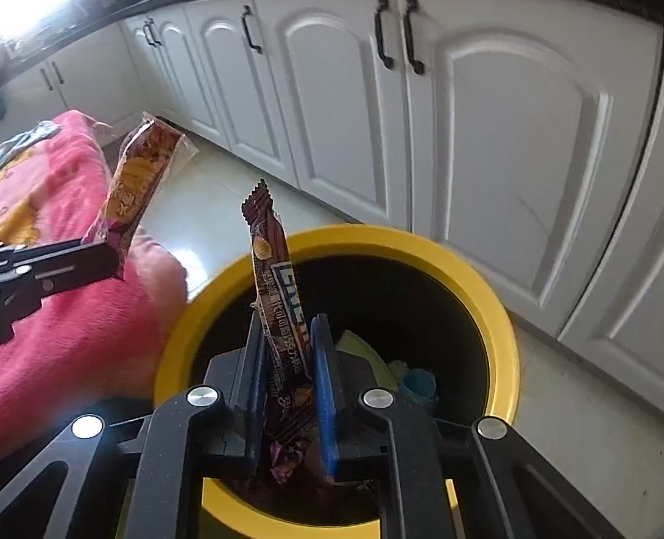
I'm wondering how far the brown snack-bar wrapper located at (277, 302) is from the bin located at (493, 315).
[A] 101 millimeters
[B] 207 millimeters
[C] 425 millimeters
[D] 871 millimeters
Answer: [B] 207 millimeters
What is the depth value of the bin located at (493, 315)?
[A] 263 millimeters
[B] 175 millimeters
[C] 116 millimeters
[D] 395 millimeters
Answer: [A] 263 millimeters
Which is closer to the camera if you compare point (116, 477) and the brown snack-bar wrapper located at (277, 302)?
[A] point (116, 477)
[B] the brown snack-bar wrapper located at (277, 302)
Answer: [A] point (116, 477)
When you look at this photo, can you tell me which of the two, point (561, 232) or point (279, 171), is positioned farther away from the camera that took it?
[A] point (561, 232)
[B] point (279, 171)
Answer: [B] point (279, 171)
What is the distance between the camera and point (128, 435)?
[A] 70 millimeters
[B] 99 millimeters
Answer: [A] 70 millimeters
